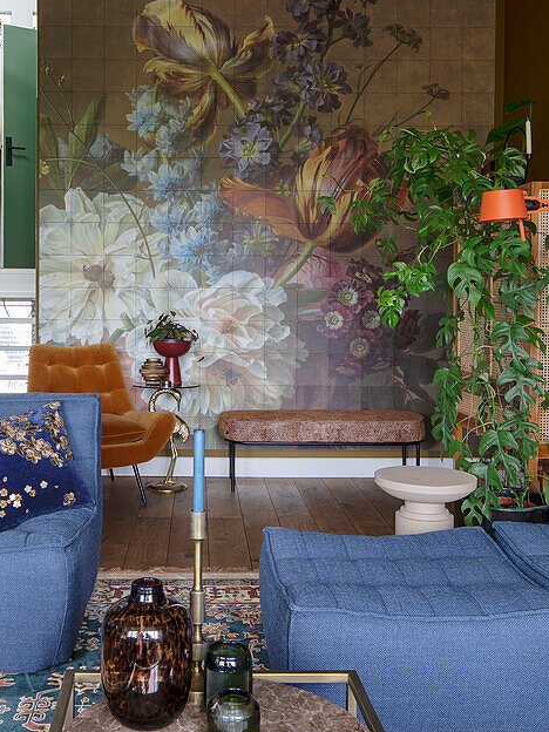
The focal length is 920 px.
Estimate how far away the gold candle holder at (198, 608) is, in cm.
187.7
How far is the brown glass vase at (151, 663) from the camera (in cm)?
168.2
